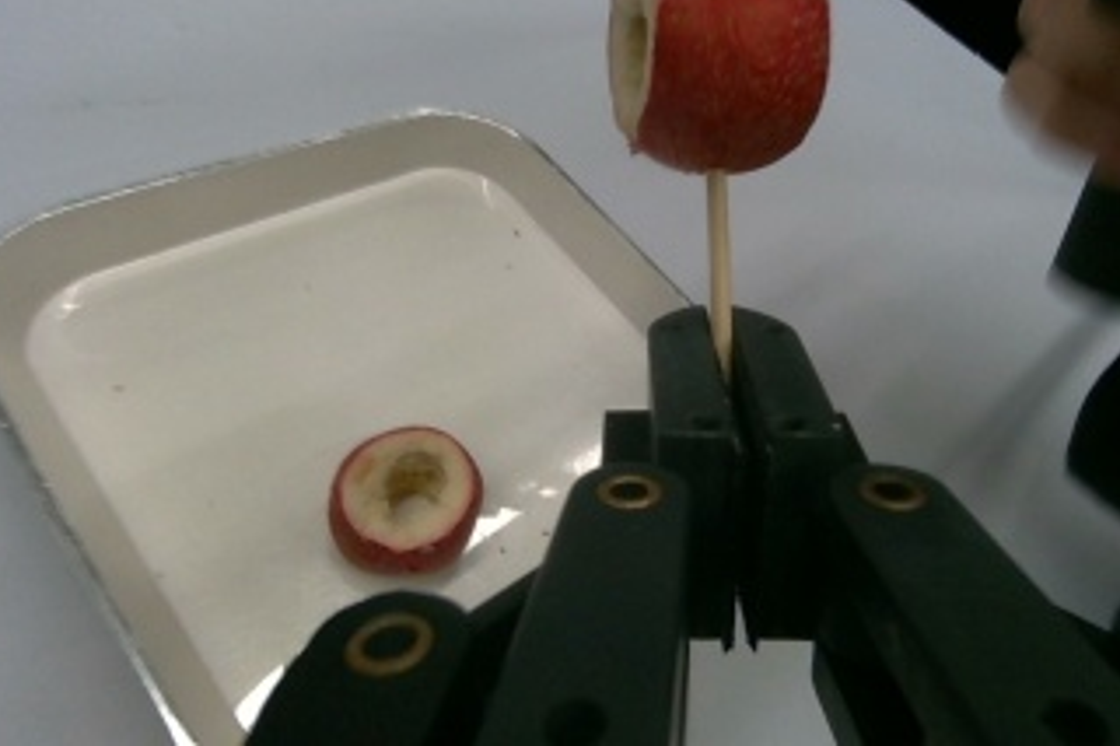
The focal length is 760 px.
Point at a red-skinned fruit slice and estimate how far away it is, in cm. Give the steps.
Pixel: (407, 481)
Opposite edges: (330, 500), (477, 500)
Apparent span = 477 - 330 = 147 px
Actual span ≈ 2.9 cm
Distance = focal length × actual span / apparent span = 760 × 2.9 / 147 = 15.0 cm
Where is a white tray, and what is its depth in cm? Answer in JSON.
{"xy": [372, 281], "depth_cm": 21.0}
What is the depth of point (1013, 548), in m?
0.23
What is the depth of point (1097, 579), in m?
0.23
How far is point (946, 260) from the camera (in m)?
0.31
